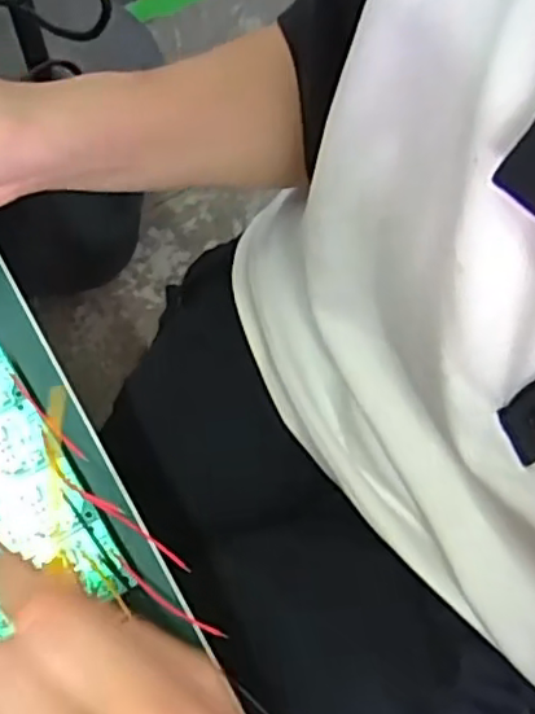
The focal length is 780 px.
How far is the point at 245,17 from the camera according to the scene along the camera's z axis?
1.296 m

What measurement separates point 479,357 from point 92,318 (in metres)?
0.854

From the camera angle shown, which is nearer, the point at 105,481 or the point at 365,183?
the point at 105,481

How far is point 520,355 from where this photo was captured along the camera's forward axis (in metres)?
0.282

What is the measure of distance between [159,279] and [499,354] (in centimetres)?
85.6

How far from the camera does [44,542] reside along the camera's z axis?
26.2 cm

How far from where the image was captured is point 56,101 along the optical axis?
11.77 inches

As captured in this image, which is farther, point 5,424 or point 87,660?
point 5,424

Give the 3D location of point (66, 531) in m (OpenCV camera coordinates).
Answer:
(-0.070, 0.061, 0.264)

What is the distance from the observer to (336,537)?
16.26 inches

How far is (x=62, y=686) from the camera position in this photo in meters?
0.183

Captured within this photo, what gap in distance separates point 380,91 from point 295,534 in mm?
222

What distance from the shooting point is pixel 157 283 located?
110.3 cm

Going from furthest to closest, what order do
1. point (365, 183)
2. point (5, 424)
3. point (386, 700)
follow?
point (386, 700) > point (365, 183) > point (5, 424)

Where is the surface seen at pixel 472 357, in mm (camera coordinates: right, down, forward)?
(70, 0, 294)

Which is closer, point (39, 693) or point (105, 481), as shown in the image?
point (39, 693)

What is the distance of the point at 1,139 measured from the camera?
0.272 m

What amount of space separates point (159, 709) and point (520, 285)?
0.172 m

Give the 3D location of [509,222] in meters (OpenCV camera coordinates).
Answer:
(0.073, -0.042, 0.262)

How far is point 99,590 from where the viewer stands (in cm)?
25.7

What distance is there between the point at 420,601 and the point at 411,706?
0.154 ft

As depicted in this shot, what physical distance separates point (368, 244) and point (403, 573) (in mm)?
161

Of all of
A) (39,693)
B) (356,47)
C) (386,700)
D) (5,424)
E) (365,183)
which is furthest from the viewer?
(386,700)
